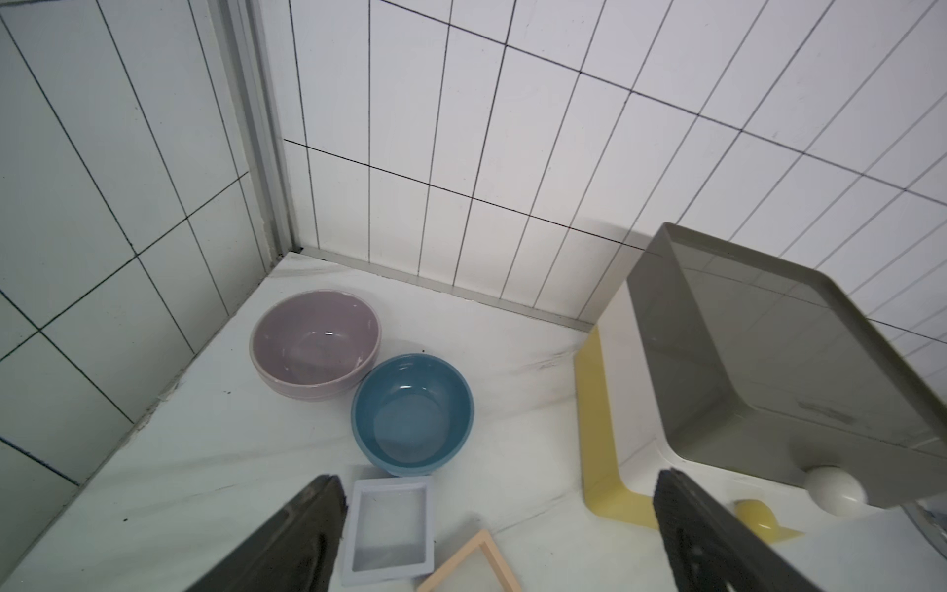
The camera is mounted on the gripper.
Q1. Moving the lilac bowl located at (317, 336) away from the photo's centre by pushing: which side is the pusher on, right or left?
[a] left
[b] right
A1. b

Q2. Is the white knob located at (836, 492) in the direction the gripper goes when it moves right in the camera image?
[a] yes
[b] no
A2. a

